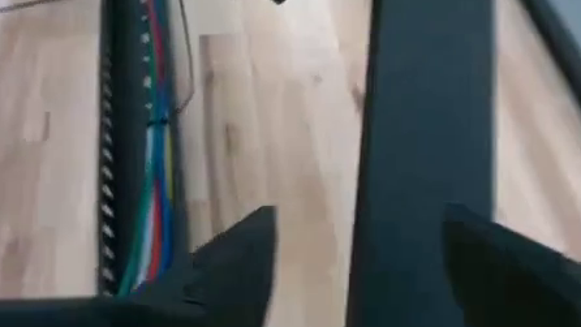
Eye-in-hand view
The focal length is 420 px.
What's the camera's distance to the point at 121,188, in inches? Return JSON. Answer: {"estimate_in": 12.6}
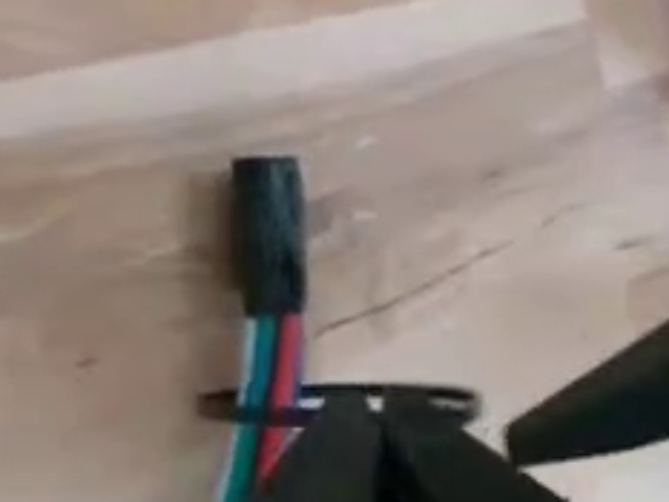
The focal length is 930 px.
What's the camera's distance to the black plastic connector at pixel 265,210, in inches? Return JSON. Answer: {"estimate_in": 8.5}
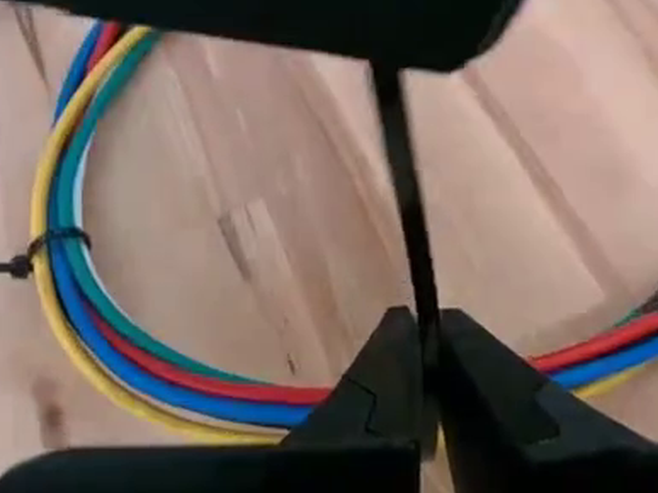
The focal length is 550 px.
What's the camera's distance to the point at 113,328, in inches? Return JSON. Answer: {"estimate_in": 6.7}
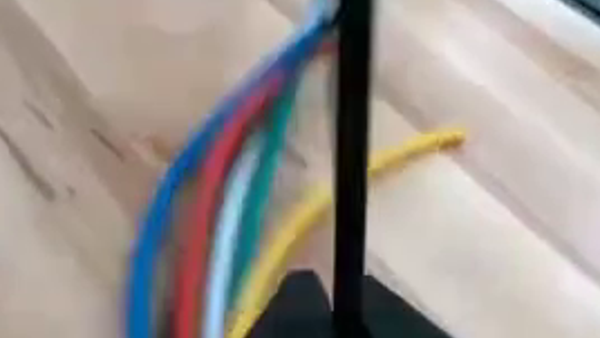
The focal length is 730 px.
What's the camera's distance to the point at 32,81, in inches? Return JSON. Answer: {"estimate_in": 8.4}
